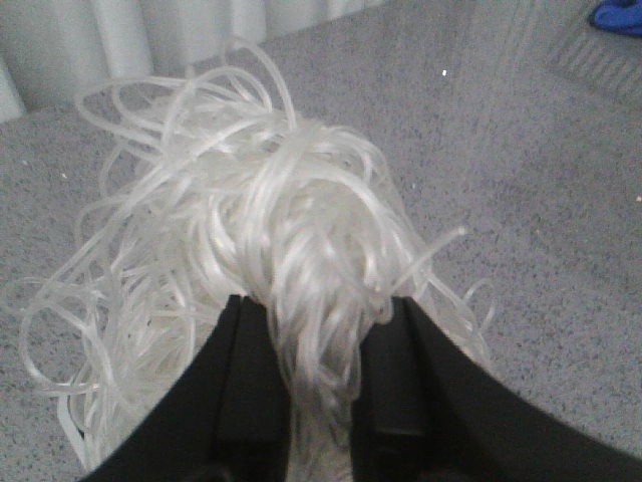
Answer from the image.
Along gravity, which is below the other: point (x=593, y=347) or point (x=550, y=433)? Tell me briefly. It's point (x=593, y=347).
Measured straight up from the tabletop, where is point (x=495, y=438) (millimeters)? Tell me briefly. Its height is 197 mm.
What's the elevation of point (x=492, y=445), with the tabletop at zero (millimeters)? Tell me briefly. It's 199 mm up.
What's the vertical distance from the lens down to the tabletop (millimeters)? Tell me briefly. It's 262 mm up.
